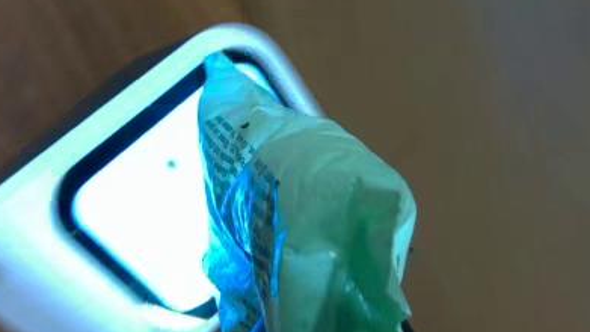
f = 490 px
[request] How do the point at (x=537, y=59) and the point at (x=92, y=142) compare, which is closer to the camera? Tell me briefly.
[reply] The point at (x=92, y=142), I think.
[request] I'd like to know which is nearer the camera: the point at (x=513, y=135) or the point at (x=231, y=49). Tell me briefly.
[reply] It looks like the point at (x=231, y=49) is nearer.
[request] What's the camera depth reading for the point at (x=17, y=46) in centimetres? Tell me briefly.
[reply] Its depth is about 20.4 centimeters.
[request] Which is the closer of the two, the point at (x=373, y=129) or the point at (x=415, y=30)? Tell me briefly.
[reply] The point at (x=415, y=30) is in front.
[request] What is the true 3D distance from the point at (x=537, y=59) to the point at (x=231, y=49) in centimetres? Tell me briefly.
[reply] That's roughly 12.7 centimeters.
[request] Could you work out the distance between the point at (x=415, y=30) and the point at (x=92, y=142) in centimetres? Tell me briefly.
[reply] They're about 14.9 centimeters apart.
